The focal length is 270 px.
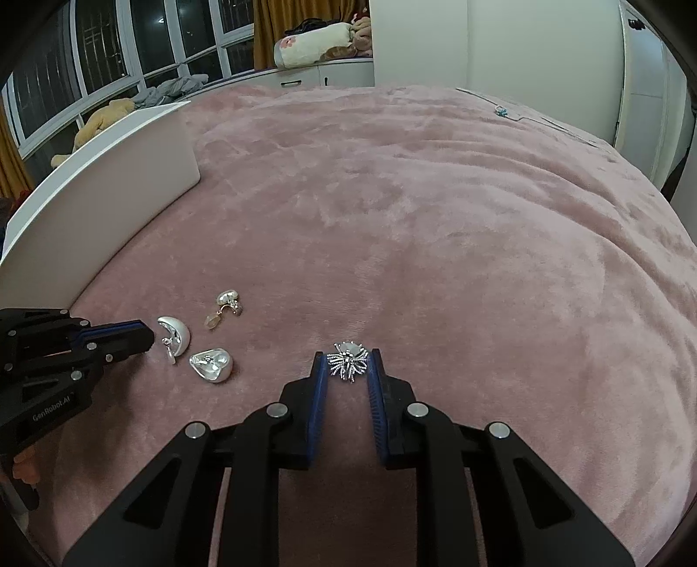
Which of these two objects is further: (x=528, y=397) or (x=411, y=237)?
(x=411, y=237)

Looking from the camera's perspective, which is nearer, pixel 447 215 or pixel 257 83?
pixel 447 215

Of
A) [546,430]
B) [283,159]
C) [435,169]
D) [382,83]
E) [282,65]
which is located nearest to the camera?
[546,430]

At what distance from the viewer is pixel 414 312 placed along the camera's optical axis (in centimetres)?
13.7

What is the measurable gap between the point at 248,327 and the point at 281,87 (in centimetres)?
167.3

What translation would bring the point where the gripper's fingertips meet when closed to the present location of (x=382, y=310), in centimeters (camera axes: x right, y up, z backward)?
(1.7, 2.6, -1.2)

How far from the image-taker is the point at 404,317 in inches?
5.38

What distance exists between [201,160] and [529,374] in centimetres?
39.9

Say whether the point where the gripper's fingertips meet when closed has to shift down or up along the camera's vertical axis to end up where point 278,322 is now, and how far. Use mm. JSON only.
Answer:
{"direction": "up", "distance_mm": 19}

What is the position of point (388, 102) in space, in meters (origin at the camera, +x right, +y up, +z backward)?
(0.068, 0.317, -0.370)

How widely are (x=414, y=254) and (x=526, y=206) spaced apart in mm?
127

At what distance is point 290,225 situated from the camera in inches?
7.40

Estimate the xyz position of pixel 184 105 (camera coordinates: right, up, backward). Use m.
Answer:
(-0.155, 0.173, -0.171)

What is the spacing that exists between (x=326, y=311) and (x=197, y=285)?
0.307 ft

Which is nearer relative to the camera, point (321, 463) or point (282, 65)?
point (321, 463)

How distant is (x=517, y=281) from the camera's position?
0.459 ft

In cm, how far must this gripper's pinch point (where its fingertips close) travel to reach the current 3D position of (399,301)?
4.3

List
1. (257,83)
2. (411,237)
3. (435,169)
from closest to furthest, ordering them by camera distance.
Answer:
(411,237), (435,169), (257,83)

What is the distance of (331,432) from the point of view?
10.6 centimetres

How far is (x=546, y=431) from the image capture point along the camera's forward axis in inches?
3.38

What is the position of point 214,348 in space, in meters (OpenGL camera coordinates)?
(-0.074, -0.032, -0.133)

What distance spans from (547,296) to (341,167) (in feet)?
0.68

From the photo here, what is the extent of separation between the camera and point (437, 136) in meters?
0.27

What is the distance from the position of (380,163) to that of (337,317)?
0.17 metres

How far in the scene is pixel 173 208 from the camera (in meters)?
0.23

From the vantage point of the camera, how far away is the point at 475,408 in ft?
0.34

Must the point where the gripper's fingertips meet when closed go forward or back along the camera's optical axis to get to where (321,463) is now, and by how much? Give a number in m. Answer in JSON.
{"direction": "back", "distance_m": 0.031}
